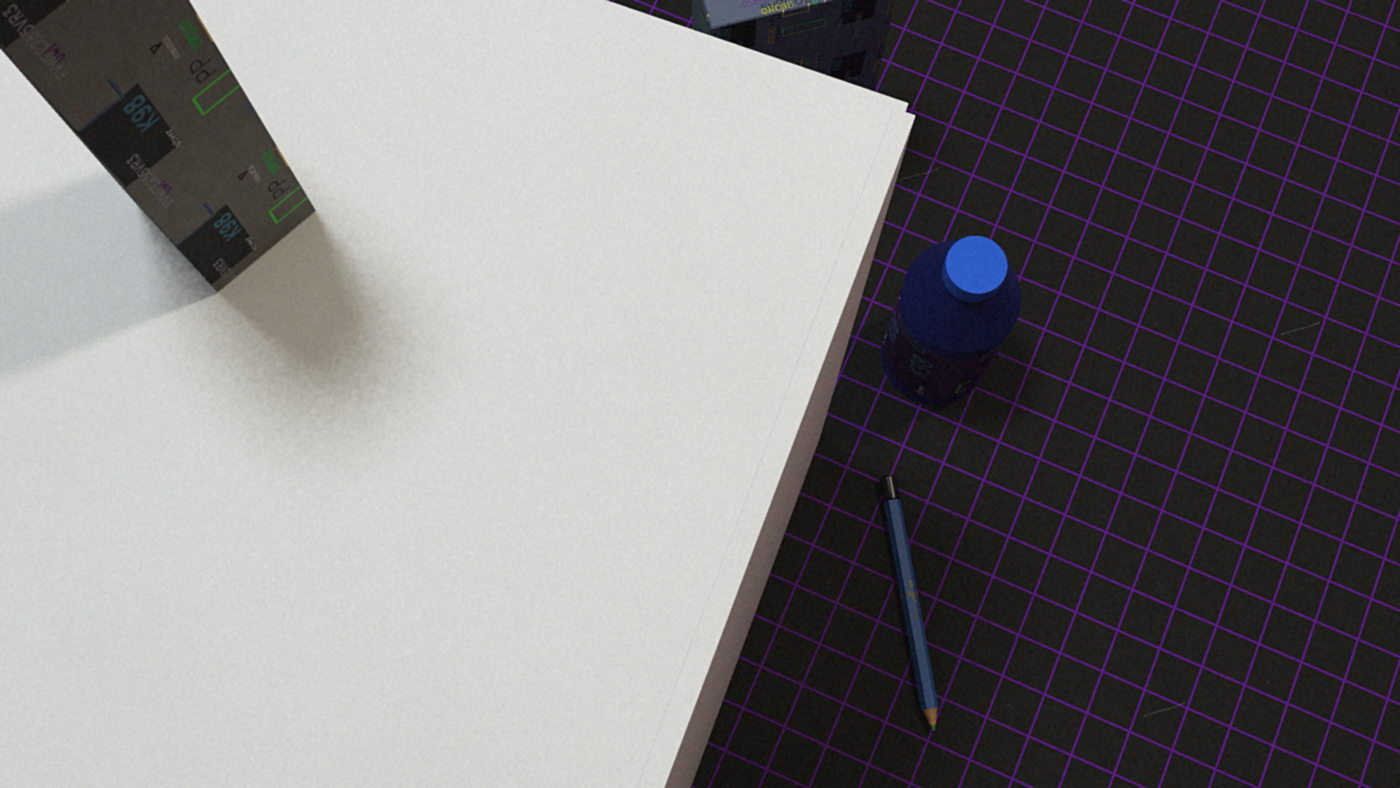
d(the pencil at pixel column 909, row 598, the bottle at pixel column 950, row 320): 6.5 in
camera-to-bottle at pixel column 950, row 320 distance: 31.4 in
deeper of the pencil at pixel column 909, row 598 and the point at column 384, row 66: the pencil at pixel column 909, row 598
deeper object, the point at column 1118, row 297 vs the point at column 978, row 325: the point at column 1118, row 297
